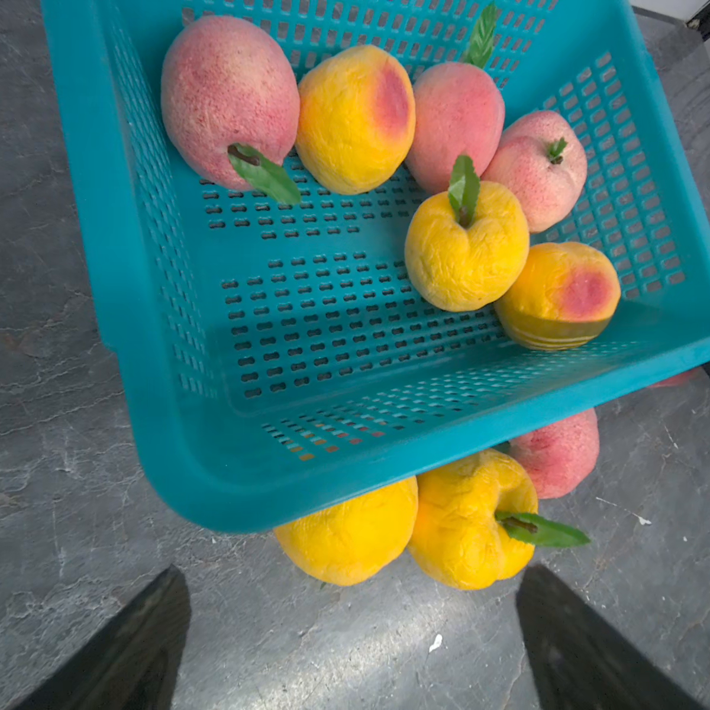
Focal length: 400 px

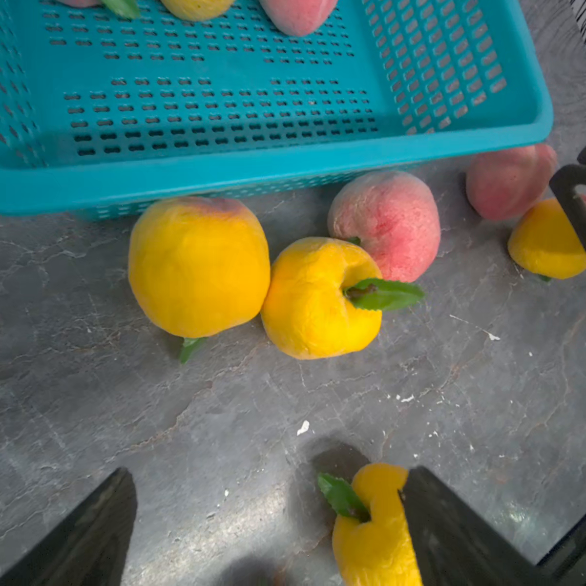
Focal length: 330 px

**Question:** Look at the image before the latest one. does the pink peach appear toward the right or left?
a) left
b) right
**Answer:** a) left

